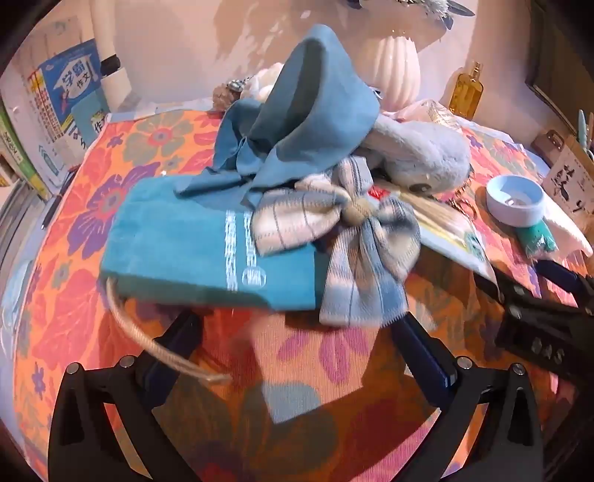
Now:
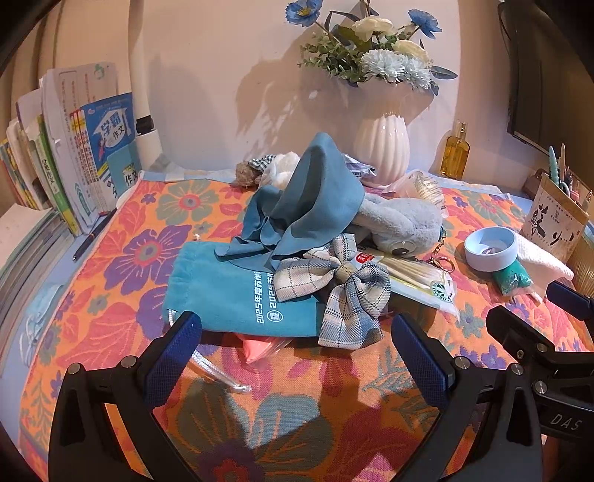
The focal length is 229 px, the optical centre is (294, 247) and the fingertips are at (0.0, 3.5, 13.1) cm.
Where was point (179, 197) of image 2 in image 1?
[149, 133]
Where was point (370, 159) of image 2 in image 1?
[375, 82]
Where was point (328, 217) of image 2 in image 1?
[331, 131]
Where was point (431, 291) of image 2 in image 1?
[464, 244]
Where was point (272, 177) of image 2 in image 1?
[254, 92]
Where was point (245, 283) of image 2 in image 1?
[213, 230]
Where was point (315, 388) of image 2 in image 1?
[313, 372]
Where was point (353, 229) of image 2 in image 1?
[362, 153]
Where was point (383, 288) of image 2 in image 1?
[411, 236]
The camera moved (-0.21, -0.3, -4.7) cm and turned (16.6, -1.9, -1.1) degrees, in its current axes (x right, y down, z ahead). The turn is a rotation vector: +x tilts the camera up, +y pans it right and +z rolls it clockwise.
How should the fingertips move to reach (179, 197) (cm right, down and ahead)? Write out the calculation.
Same point in image 1: (149, 133)
Lens distortion: too large to triangulate
Depth ≈ 30.0 cm
Right of the camera ≈ -17.0 cm
Down from the camera ≈ -7.5 cm
From the fingertips = (right, down, depth) - fingertips = (-17.0, -7.5, 30.0) - (0.0, 3.5, 13.1) = (-17.0, -11.0, 16.9) cm
Would closing now pinch that exact spot? no
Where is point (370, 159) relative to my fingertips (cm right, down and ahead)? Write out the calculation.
Same point in image 1: (375, 82)
Lens distortion: too large to triangulate
Depth ≈ 30.0 cm
Right of the camera ≈ 11.0 cm
Down from the camera ≈ -12.7 cm
From the fingertips = (right, down, depth) - fingertips = (11.0, -12.7, 30.0) - (0.0, 3.5, 13.1) = (11.0, -16.2, 16.9) cm
Would closing now pinch that exact spot? no
